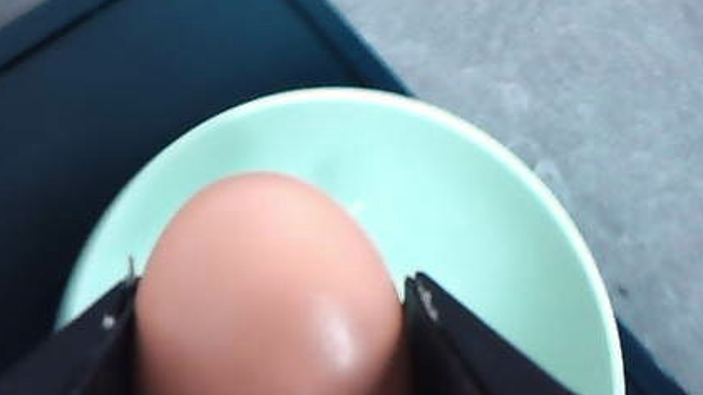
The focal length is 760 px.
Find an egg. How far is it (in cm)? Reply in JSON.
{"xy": [277, 392], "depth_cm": 9.8}
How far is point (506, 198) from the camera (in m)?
0.214
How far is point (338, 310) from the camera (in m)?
0.108
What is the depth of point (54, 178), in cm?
25.5
